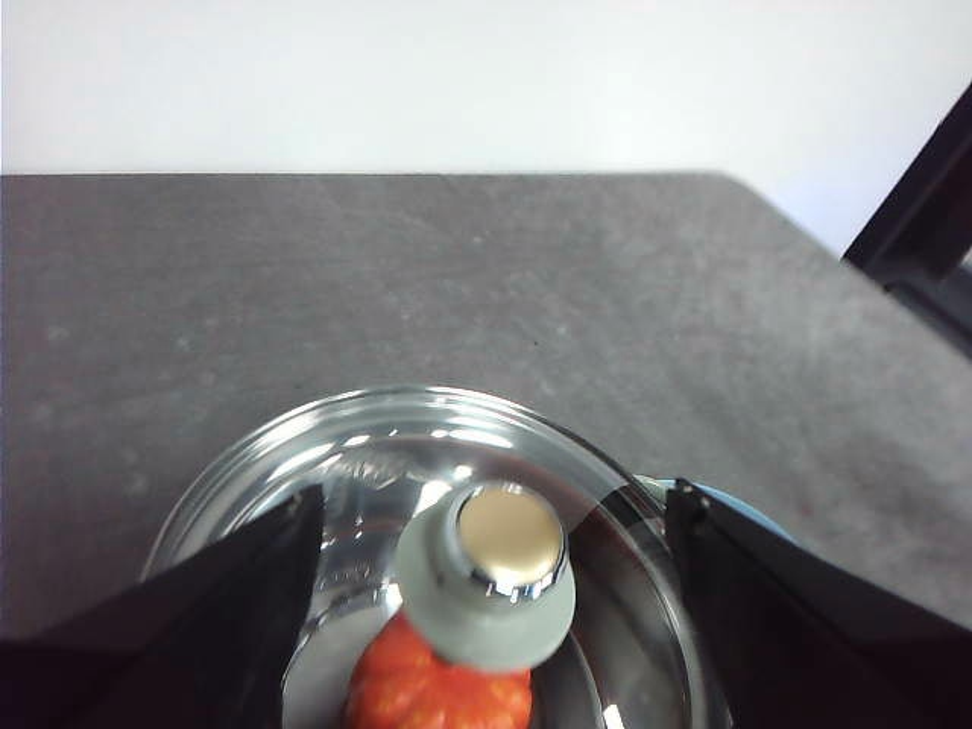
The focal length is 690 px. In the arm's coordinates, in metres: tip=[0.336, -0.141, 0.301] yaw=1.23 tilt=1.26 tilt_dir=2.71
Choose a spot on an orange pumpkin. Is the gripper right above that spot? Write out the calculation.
Orange pumpkin: at (442, 691)
Where the gripper would land: below the image
Error right in the image ≈ 0.023 m
Error up in the image ≈ 0.042 m
Image right, in the arm's axes = (cos(yaw), sin(yaw)) = (cos(1.23), sin(1.23)) = (0.334, 0.942)
Image up, in the arm's axes = (-sin(yaw), cos(yaw)) = (-0.942, 0.334)
Move = error right × image right + error up × image up = 0.023 × (0.334, 0.942) + 0.042 × (-0.942, 0.334) = (-0.032, 0.036) m
New position = tip + move = (0.336, -0.141) + (-0.032, 0.036) = (0.304, -0.105) m
Length of the move = √((-0.032)² + 0.036²) = 0.048 m
Lined up (within 0.02 m)? 0.048 ≥ 0.02, so no
